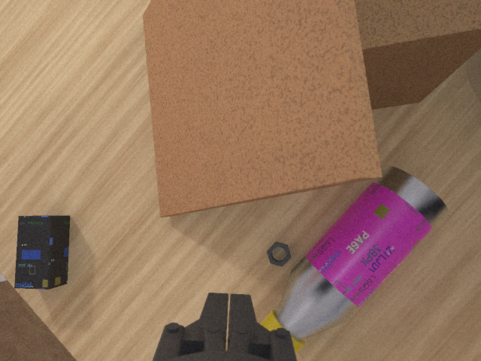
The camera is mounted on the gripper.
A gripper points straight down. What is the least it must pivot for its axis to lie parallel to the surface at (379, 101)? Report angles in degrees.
~0 deg
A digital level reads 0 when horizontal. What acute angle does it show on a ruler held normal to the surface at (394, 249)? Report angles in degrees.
~63 deg
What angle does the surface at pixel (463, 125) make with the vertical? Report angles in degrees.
~90 deg
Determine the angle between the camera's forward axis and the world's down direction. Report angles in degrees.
~10 deg
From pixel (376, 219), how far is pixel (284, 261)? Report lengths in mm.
~76 millimetres
